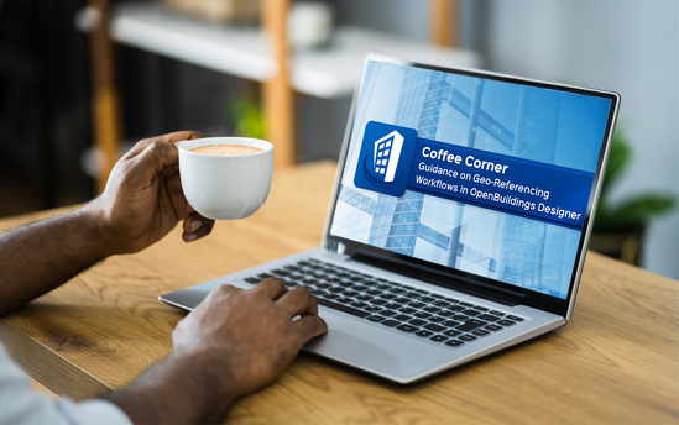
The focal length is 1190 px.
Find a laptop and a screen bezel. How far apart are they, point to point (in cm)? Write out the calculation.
Laptop: pixel (449, 216), depth ≈ 125.1 cm
Screen bezel: pixel (465, 276), depth ≈ 124.2 cm
Gap across the image ≈ 6.4 cm
Depth gap = 125.1 - 124.2 = 0.9 cm
Total distance = √(gap across the image² + depth gap²) = √(6.4² + 0.9²) = 6.5 cm
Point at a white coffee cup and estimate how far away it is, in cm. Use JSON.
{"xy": [225, 178], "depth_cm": 116.3}
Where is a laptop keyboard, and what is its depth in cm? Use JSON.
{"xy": [393, 304], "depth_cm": 120.5}
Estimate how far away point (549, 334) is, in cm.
118.5
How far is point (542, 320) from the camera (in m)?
1.171
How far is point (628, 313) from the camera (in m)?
1.251
